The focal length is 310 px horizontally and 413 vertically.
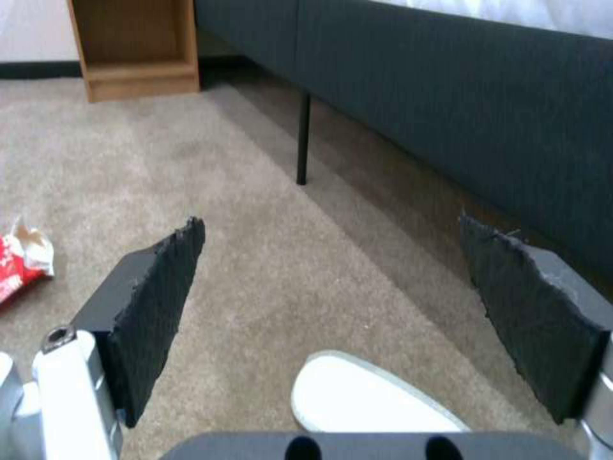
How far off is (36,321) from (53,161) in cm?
48.2

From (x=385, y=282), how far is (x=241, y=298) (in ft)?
0.84

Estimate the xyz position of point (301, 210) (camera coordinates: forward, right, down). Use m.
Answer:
(0.721, -0.015, -0.032)

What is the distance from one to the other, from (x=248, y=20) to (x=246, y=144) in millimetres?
258

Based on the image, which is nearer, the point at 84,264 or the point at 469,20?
the point at 469,20

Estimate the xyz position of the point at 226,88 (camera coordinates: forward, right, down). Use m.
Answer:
(1.351, -0.350, -0.457)

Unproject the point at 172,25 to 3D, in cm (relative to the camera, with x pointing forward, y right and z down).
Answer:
(141.9, -61.7, -69.5)

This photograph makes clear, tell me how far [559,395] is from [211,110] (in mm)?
1203

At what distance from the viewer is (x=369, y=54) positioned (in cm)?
52.1

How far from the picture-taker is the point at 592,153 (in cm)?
30.2

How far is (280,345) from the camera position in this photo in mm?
460

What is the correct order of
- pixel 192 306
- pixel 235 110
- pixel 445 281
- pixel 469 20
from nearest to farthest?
pixel 469 20 < pixel 192 306 < pixel 445 281 < pixel 235 110

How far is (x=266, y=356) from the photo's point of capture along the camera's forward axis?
17.55 inches

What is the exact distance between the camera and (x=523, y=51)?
0.34 m

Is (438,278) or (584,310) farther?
(438,278)

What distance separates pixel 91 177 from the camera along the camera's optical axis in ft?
2.49

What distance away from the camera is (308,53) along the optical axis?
660 mm

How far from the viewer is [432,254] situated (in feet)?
2.08

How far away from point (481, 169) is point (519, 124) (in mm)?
58

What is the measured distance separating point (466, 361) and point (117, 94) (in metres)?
1.29

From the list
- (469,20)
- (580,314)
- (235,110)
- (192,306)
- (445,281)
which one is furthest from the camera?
(235,110)

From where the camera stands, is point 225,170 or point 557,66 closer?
point 557,66

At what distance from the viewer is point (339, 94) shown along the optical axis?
0.60m
